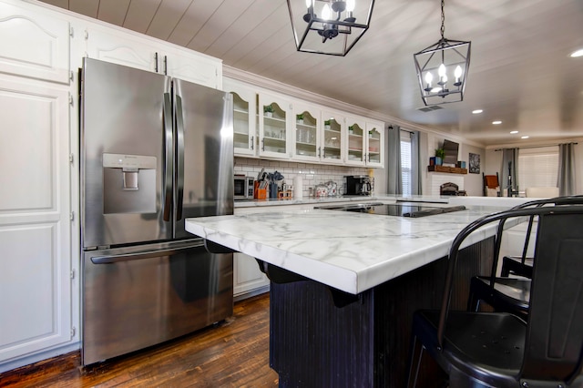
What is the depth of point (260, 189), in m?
3.28
